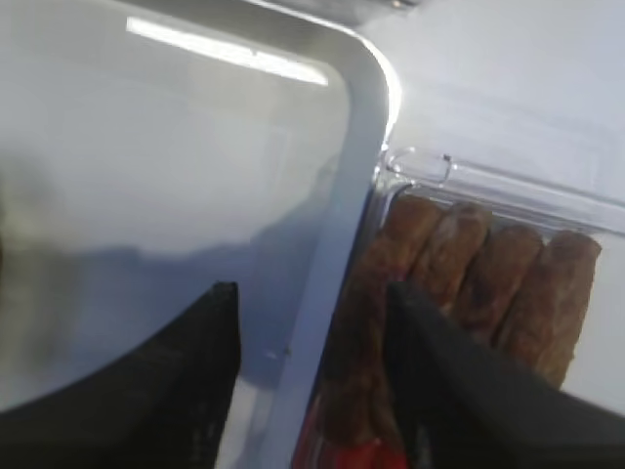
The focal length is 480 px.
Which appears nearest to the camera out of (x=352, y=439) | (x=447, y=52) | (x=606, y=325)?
(x=352, y=439)

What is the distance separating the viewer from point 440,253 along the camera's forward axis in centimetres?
15.7

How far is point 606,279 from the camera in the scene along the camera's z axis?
24.0 cm

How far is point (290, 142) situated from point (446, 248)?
0.080 metres

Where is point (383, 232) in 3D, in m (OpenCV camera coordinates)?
(0.022, 0.004, 0.153)

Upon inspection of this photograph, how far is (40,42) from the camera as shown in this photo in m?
0.178

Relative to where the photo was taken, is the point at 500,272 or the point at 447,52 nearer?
the point at 500,272

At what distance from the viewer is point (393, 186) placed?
17.1 centimetres

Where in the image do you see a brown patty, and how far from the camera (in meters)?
[355,322], 0.146 meters

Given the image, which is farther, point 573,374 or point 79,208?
point 573,374

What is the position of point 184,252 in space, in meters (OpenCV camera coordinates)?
(-0.055, 0.014, 0.199)

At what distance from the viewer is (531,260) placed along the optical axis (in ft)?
0.567

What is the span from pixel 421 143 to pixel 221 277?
0.105 m

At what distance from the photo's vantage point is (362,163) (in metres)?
0.191

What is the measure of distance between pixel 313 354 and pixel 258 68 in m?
0.125

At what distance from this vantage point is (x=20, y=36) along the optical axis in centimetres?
17.7

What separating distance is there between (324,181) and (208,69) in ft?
0.213

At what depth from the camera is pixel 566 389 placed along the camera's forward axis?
0.809 ft
